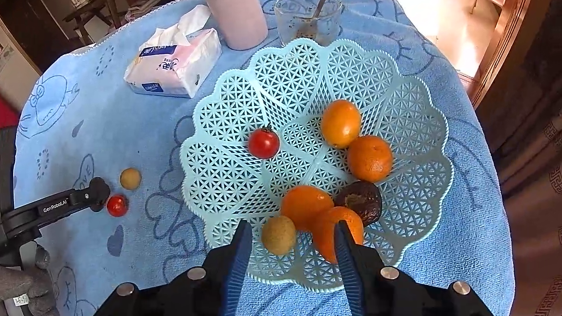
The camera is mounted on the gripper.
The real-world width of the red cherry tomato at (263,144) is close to 1.1 in.
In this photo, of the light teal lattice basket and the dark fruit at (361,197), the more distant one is the light teal lattice basket.
